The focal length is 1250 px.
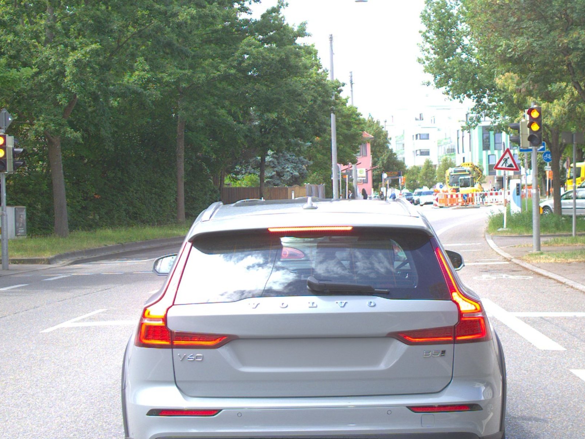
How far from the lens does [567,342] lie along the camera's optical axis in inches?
510

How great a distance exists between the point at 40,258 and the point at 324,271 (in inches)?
1033

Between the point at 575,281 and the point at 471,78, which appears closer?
the point at 575,281

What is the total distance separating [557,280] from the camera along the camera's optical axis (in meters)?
20.7

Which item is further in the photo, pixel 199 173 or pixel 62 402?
pixel 199 173

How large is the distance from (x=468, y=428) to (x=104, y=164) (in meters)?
47.7

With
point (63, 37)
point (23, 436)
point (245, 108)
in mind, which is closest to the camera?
point (23, 436)

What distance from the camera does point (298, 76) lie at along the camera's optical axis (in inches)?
1955

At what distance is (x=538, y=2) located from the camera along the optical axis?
23516mm

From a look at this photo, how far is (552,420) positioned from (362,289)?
7.13 ft

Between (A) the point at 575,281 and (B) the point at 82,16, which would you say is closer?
(A) the point at 575,281

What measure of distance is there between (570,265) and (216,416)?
19392mm

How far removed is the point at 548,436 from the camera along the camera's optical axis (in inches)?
310

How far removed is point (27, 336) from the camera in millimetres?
14858

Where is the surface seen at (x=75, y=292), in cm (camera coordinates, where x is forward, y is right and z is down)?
(2203, -383, 128)

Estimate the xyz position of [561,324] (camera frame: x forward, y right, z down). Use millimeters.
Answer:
(14473, 3094, 1199)

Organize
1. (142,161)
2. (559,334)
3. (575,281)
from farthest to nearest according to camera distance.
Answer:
(142,161)
(575,281)
(559,334)

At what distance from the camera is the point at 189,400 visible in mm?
5473

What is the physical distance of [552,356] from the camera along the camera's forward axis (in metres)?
11.7

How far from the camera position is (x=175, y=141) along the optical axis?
5796cm

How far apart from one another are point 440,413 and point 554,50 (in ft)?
62.0

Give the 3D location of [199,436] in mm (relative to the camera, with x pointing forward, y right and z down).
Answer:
(5406, -404, 929)

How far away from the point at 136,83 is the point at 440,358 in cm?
3739
